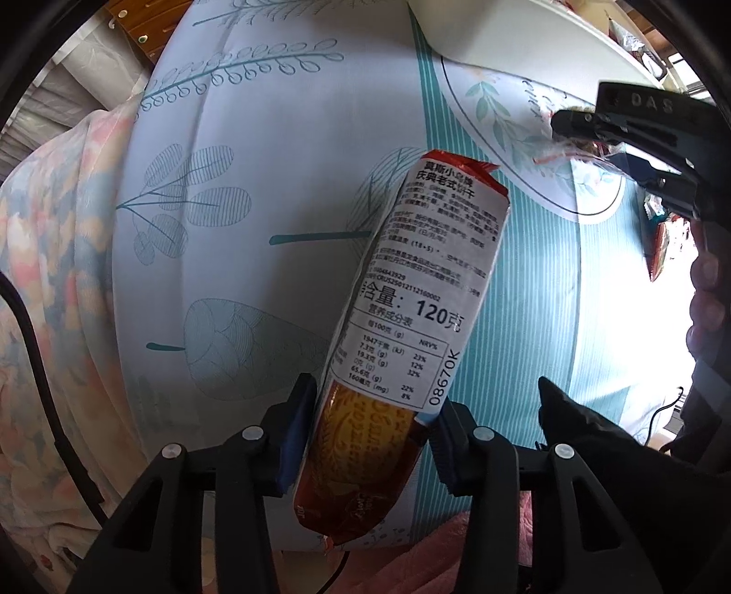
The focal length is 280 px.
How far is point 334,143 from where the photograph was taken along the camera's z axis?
13.4 centimetres

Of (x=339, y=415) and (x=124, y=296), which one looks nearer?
(x=339, y=415)

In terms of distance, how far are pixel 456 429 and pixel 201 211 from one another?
0.523ft

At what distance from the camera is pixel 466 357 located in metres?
0.154

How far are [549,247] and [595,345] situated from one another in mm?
94

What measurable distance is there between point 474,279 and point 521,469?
6.2cm

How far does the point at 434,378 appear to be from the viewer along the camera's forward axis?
0.284 ft

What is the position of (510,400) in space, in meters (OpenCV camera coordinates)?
(0.097, 0.060, 0.161)

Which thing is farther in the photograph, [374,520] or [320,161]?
[320,161]

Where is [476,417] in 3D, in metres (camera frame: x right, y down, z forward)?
(0.072, 0.068, 0.159)

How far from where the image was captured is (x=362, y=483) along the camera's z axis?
0.088m

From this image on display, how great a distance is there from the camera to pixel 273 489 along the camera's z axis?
0.062 meters

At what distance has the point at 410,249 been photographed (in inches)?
3.38

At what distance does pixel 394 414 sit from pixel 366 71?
0.188 m

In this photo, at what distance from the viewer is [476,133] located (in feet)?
0.458

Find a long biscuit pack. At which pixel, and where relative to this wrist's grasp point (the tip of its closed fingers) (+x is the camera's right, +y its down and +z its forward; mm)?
[411, 320], offset (15, -32, -46)

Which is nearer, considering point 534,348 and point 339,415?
point 339,415

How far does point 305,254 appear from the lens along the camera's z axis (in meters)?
0.140
